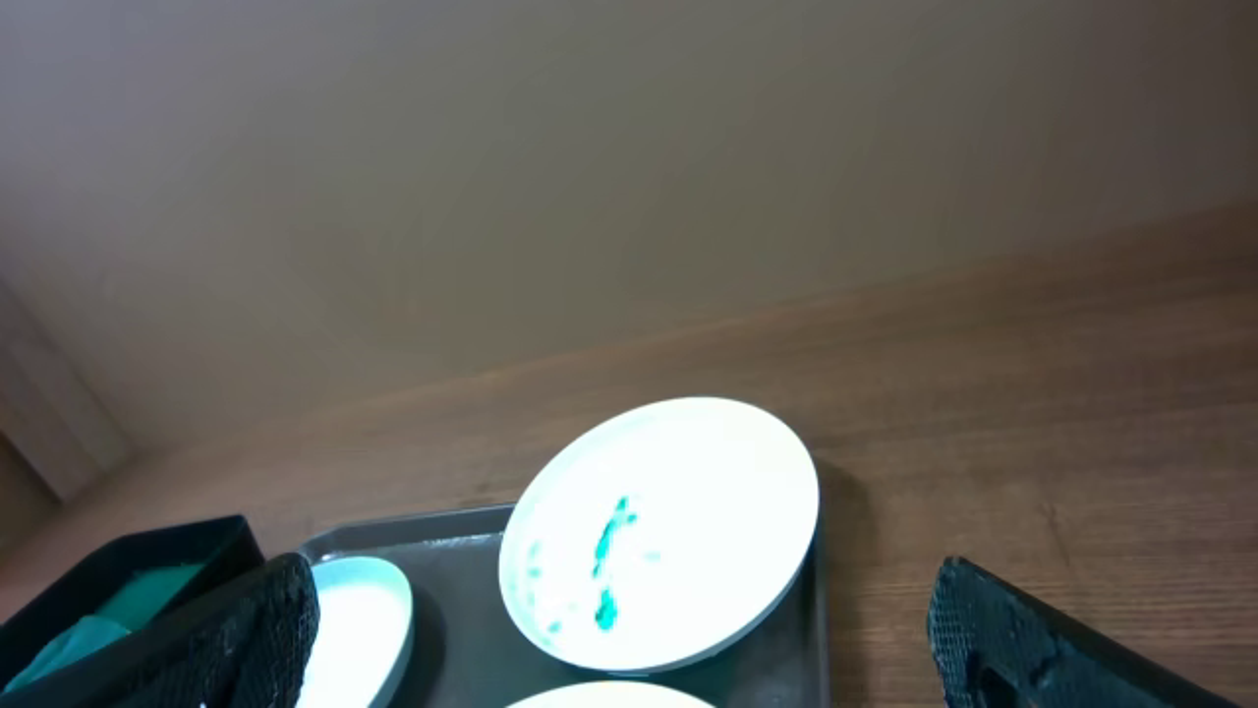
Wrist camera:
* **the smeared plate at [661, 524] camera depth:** 36.8 cm
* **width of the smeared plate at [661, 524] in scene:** 17.8 cm
